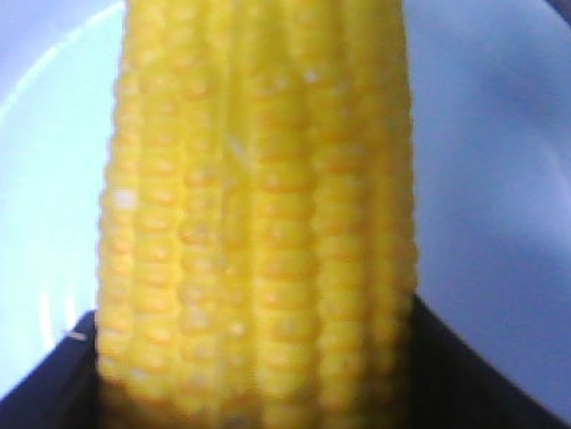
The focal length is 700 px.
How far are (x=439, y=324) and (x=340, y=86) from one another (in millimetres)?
36

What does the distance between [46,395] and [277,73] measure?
49 millimetres

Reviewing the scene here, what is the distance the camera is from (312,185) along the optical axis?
0.298 ft

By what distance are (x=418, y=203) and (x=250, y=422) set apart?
9.4cm

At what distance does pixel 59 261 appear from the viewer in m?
0.178

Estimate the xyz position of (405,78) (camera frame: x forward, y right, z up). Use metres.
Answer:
(0.105, 0.018, 0.020)

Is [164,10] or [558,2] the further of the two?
[558,2]

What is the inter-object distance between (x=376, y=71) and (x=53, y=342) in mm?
118

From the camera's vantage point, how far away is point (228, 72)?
0.092 m

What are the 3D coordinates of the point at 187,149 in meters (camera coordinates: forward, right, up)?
(0.092, -0.013, 0.009)

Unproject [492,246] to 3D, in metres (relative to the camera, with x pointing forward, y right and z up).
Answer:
(0.166, 0.047, -0.007)

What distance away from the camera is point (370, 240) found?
95 mm

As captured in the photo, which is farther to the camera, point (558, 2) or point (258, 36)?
point (558, 2)

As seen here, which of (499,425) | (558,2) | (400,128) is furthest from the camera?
(558,2)

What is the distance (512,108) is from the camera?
16.3 cm

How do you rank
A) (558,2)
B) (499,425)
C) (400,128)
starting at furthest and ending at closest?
(558,2) → (400,128) → (499,425)

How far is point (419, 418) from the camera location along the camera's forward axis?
0.082m

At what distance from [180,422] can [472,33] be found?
0.115 meters

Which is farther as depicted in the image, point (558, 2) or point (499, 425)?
point (558, 2)

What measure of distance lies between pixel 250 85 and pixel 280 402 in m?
0.040

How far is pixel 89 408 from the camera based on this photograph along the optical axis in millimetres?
84

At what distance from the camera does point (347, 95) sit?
9.4 centimetres

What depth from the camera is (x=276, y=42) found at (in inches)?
3.66
